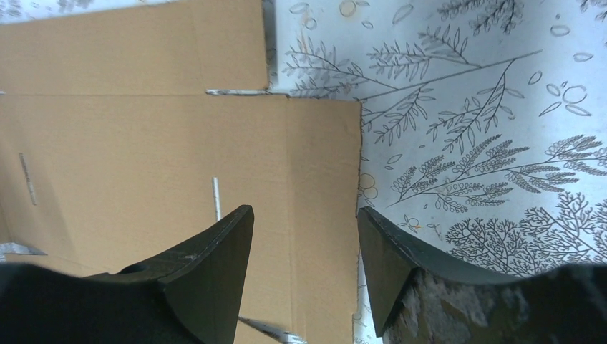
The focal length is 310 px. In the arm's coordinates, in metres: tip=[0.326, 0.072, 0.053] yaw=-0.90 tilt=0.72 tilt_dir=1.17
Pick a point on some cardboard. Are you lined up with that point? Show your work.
Cardboard: pixel (119, 132)
Where the gripper would land if it went straight down: (337, 185)
Offset right in the image: about -0.193 m
Offset up in the image: about 0.025 m
Image right, in the arm's axes = (cos(yaw), sin(yaw)) = (cos(-0.90), sin(-0.90)) = (0.622, -0.783)
Image up, in the arm's axes = (-sin(yaw), cos(yaw)) = (0.783, 0.622)
Move = offset right * image right + offset up * image up = -0.193 * (0.622, -0.783) + 0.025 * (0.783, 0.622) = (-0.100, 0.167) m
Goal = tip + move = (0.326, 0.072) + (-0.100, 0.167) = (0.226, 0.239) m
Distance to move = sqrt((-0.100)^2 + 0.167^2) = 0.195 m
Lined up (within 0.02 m)? 0.195 >= 0.02, so no
